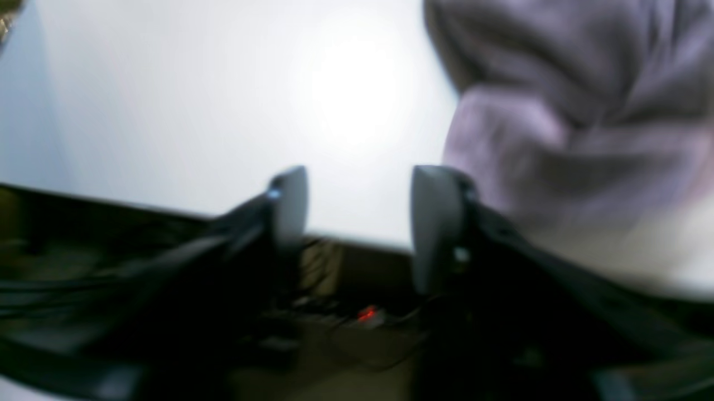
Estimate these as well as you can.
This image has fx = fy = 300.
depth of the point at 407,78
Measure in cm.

I'd say 19.5 centimeters.

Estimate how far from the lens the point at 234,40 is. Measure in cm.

21.2 centimeters or so.

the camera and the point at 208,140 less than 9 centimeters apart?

No

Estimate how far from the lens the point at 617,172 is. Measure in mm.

It's roughly 162 millimeters from the lens.

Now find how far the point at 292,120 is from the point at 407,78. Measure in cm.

Around 7.9 centimeters, point to point.

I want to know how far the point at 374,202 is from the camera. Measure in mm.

The camera is 181 millimeters from the point at 374,202.

